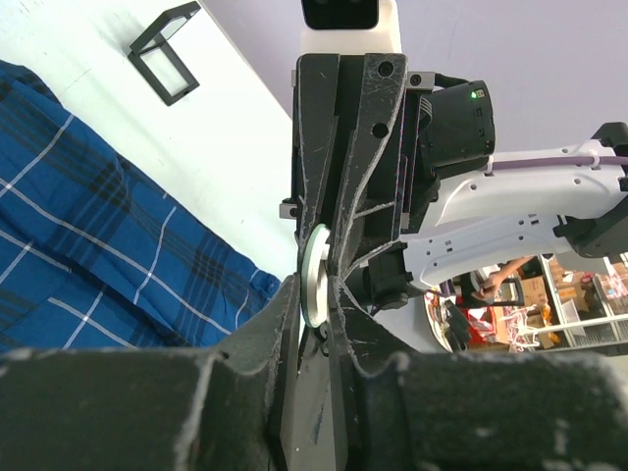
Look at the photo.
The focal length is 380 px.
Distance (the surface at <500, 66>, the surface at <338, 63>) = 56cm
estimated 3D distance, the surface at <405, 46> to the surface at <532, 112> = 25cm
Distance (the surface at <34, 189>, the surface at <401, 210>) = 28cm
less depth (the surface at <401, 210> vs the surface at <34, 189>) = the surface at <401, 210>
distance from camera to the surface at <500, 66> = 63cm
